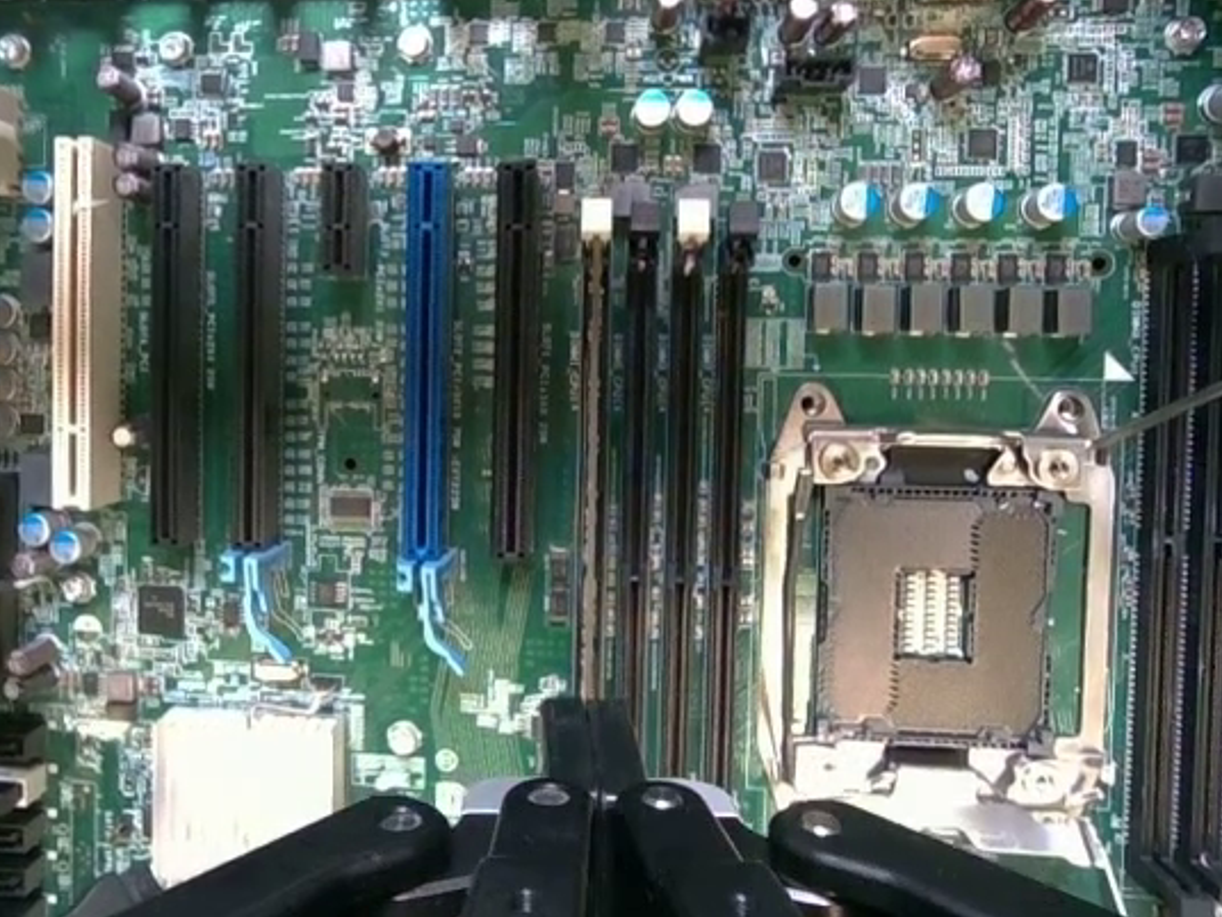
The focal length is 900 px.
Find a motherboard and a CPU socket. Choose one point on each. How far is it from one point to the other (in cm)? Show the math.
Motherboard: at (461, 359), depth ~ 21.3 cm
CPU socket: at (929, 701), depth ~ 20.3 cm
Offset in the image plane ~ 13.2 cm
Depth offset = 21.3 - 20.3 = 1.0 cm
Straight-line distance = sqrt(offset in the image plane**2 + depth offset**2) = sqrt(13.2**2 + 1.0**2) = 13.2 cm
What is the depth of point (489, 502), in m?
0.21
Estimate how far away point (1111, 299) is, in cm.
19.9
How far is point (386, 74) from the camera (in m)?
0.21
